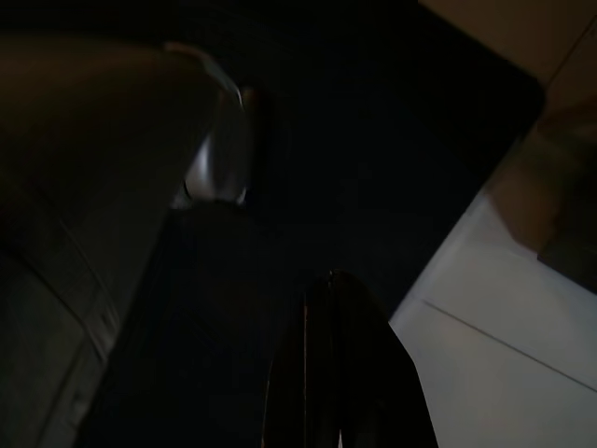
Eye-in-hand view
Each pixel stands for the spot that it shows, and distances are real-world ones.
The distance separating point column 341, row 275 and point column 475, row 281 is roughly 64.2 centimeters.
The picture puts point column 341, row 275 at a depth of 9.1 centimeters.
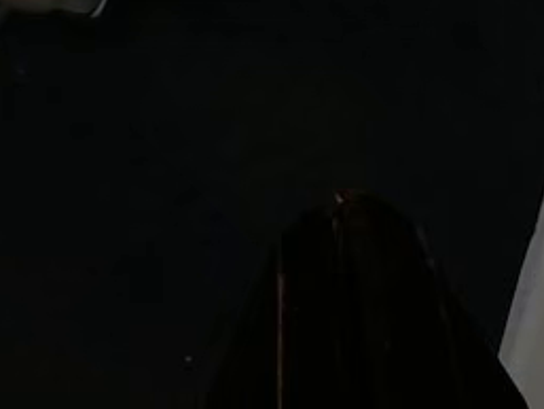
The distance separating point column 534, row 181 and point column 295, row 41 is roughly 20.4 centimeters.
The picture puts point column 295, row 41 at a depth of 58.0 centimeters.
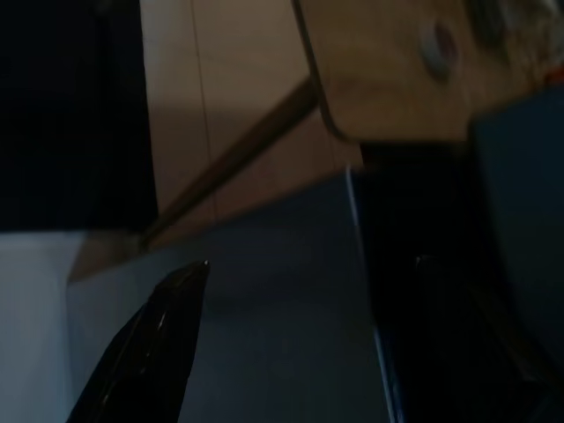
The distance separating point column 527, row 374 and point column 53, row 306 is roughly 95.1 centimeters.
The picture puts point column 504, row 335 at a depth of 7.3 centimeters.
